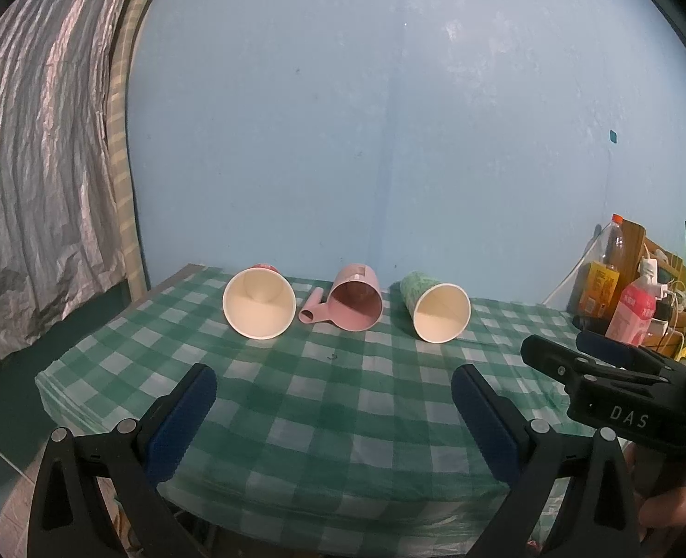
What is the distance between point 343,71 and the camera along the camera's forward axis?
0.399 metres

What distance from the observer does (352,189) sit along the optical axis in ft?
1.567

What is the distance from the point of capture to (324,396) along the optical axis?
258 mm

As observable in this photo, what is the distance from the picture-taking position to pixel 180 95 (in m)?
0.405

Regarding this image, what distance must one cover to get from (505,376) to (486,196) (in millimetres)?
329

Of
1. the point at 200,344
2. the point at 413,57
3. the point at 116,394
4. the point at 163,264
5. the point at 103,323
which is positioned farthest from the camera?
the point at 163,264

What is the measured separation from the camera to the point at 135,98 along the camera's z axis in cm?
39.6

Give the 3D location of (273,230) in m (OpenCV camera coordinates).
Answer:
(-0.127, -0.089, 0.505)

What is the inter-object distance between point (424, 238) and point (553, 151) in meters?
0.353

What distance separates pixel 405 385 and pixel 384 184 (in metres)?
0.333

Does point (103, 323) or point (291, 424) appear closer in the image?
point (291, 424)

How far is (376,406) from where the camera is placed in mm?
254

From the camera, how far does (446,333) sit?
0.391 meters

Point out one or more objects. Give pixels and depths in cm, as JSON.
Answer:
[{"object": "green paper cup", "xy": [435, 306], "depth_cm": 42.6}, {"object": "green checked tablecloth", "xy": [334, 401], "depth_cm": 25.4}, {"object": "red paper cup", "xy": [259, 301], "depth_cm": 36.1}, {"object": "pink plastic mug", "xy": [355, 302], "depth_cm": 41.3}]

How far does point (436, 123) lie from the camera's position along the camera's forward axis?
428mm

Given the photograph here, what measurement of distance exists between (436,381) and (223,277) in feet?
1.275

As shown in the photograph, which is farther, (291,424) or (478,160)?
(478,160)

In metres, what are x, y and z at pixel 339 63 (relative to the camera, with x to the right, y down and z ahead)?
(-0.001, -0.377, 0.393)
